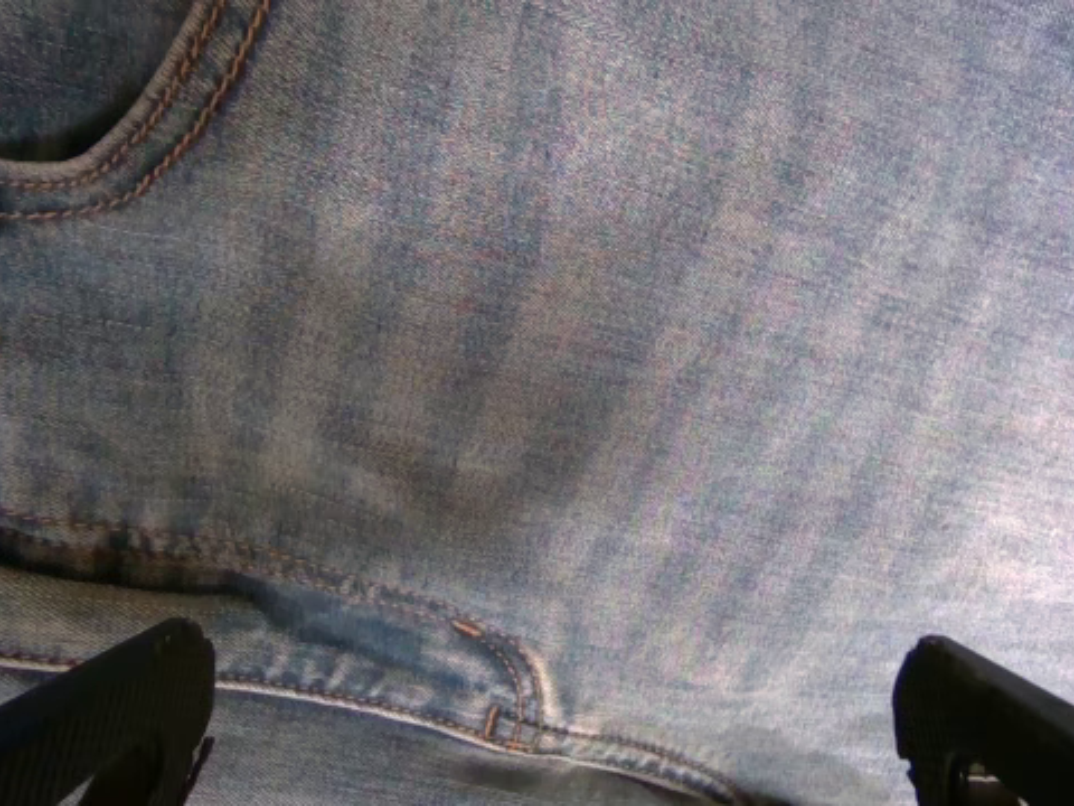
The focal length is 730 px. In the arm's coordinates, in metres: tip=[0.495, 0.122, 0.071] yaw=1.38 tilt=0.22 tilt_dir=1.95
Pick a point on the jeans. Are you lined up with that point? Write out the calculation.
Jeans: pixel (589, 357)
Going straight down, the gripper lands at: (498, 444)
Error right in the image ≈ 0.021 m
Error up in the image ≈ 0.019 m
Image right, in the arm's axes = (cos(yaw), sin(yaw)) = (cos(1.38), sin(1.38)) = (0.190, 0.982)
Image up, in the arm's axes = (-sin(yaw), cos(yaw)) = (-0.982, 0.190)
Move = error right × image right + error up × image up = 0.021 × (0.190, 0.982) + 0.019 × (-0.982, 0.190) = (-0.015, 0.024) m
Target = tip + move = (0.495, 0.122) + (-0.015, 0.024) = (0.480, 0.146) m
Length of the move = √((-0.015)² + 0.024²) = 0.028 m
Lined up (within 0.02 m)? 0.028 ≥ 0.02, so no
